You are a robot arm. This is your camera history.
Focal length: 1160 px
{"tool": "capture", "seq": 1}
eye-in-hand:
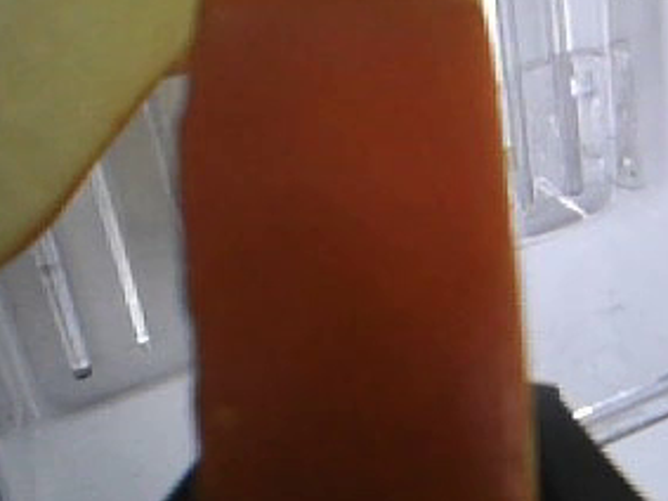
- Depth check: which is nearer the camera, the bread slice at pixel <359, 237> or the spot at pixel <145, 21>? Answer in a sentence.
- The bread slice at pixel <359, 237> is closest.
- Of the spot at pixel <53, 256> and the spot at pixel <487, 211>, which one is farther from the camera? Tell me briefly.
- The spot at pixel <53, 256>, I'd say.
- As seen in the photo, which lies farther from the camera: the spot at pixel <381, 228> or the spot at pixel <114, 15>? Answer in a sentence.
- The spot at pixel <114, 15> is further.
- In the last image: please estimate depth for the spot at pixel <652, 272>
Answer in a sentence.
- It's about 9.7 inches away.
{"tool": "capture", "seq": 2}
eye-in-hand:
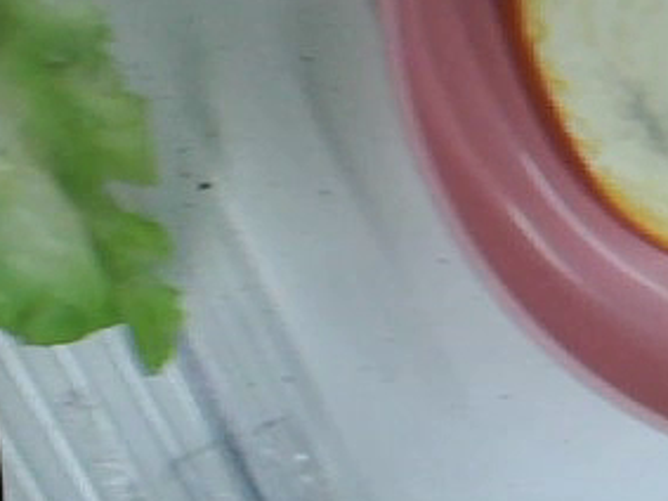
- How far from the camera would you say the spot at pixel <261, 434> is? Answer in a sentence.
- It's about 10.8 inches away.
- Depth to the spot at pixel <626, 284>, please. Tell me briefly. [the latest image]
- 10.2 inches from the camera.
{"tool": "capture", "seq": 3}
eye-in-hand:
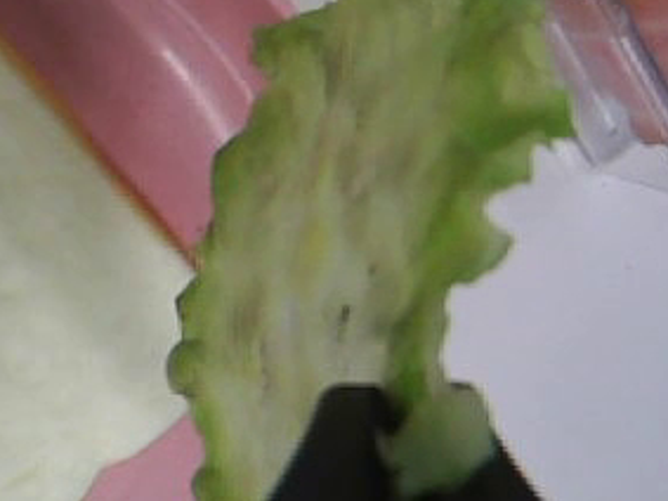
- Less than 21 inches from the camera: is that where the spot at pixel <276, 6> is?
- Yes
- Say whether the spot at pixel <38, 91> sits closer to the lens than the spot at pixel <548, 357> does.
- Yes
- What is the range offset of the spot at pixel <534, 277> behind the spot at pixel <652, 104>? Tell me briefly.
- 2.1 inches behind.
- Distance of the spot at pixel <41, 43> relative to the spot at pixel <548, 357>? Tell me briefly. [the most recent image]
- Around 6.1 inches.
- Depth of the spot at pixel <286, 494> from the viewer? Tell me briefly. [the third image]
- Somewhere near 3.7 inches.
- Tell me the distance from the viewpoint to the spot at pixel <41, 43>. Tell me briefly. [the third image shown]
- Around 8.8 inches.
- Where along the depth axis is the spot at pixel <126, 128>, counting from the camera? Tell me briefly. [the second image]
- Close to 7.2 inches.
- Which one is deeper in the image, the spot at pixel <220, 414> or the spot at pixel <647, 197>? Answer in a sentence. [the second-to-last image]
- The spot at pixel <220, 414> is further.
